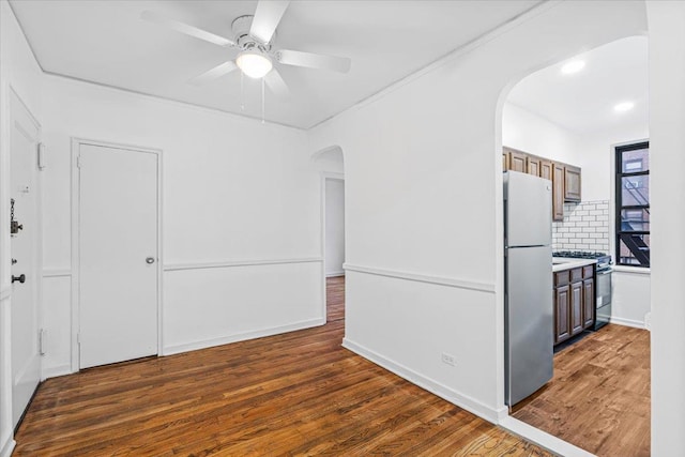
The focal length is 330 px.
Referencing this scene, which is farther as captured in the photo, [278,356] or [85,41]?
[278,356]

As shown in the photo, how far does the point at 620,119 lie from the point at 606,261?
6.03 ft

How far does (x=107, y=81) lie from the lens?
3.10 meters

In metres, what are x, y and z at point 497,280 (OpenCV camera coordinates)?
(1.07, 0.36, 2.29)

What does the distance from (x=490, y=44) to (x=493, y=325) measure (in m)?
1.95

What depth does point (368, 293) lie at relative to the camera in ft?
11.5

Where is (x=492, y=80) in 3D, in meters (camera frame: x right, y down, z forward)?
(1.04, -1.02, 2.29)

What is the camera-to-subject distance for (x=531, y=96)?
3570 mm

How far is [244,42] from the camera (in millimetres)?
2127

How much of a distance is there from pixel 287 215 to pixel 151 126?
5.92 feet

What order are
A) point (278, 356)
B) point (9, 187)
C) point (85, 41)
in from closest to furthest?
point (9, 187) → point (85, 41) → point (278, 356)

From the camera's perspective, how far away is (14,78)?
85.6 inches

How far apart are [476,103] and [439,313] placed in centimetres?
163

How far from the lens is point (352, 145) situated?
12.2 ft

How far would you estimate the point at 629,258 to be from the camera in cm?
450

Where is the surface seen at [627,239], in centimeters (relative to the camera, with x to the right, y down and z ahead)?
(389, 15, 452)

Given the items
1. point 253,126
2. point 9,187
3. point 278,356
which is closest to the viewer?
point 9,187

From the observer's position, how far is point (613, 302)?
445 cm

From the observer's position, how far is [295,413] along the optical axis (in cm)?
240

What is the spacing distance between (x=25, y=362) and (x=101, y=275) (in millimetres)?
921

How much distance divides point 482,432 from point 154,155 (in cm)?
380

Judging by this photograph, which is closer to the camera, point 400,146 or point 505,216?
point 505,216

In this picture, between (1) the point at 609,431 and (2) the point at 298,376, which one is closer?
(1) the point at 609,431
